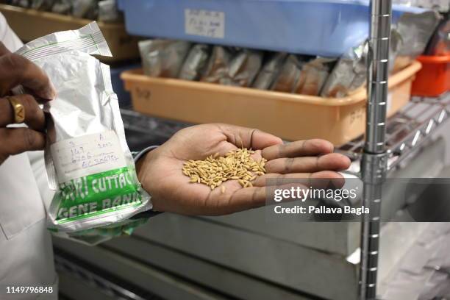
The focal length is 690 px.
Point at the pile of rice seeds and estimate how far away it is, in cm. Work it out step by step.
Location: (226, 169)
Opposite edges: (183, 173), (265, 164)
Apparent size = √((265 - 183)² + (173 - 164)²) = 82 px
Actual size ≈ 7.4 cm
Depth = focal length × actual size / apparent size = 690 × 7.4 / 82 = 62.3 cm
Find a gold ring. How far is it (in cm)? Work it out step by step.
Location: (18, 110)
Opposite edges: (12, 97), (22, 122)
Apparent size = √((22 - 12)² + (122 - 97)²) = 27 px
Actual size ≈ 2.1 cm
Depth = focal length × actual size / apparent size = 690 × 2.1 / 27 = 53.7 cm
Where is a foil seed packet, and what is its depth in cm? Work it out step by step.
Location: (84, 135)
Opposite edges: (67, 31), (99, 226)
Apparent size = √((99 - 67)² + (226 - 31)²) = 198 px
Actual size ≈ 17.6 cm
Depth = focal length × actual size / apparent size = 690 × 17.6 / 198 = 61.3 cm
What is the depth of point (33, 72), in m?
0.553
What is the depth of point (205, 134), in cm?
63.7
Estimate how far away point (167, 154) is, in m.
0.657
